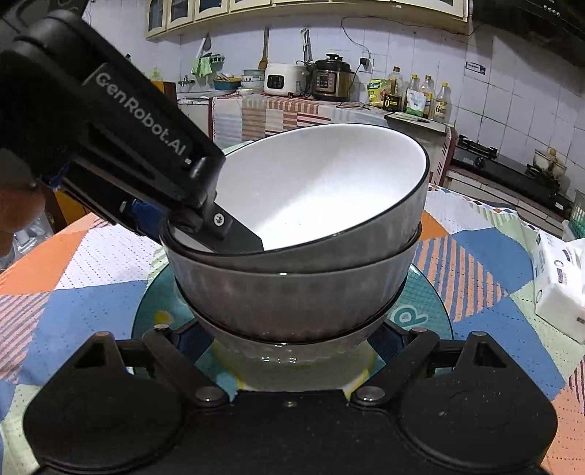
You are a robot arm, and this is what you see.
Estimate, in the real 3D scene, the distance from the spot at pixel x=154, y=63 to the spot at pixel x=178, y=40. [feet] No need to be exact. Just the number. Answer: 1
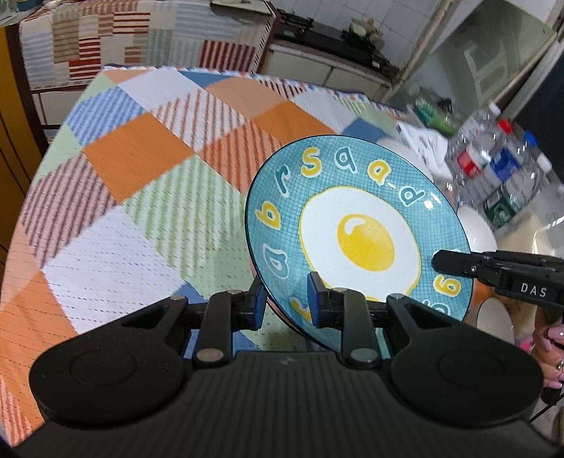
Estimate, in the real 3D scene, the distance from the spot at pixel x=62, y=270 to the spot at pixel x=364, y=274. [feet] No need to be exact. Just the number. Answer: 1
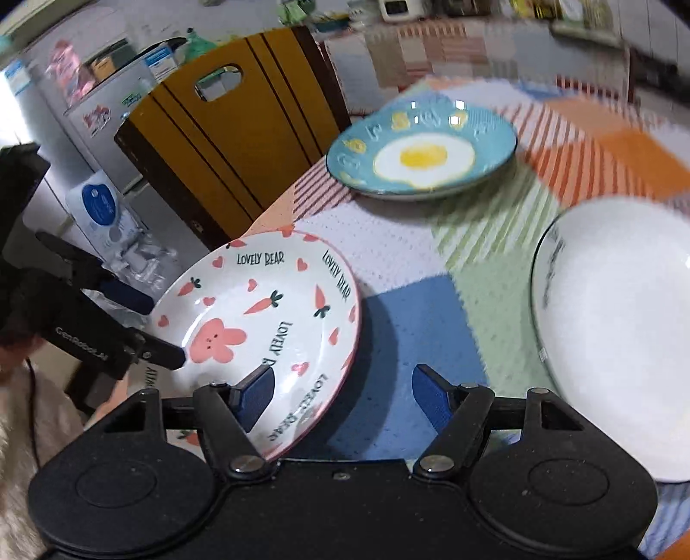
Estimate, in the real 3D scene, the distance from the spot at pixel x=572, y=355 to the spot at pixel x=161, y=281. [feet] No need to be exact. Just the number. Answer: 4
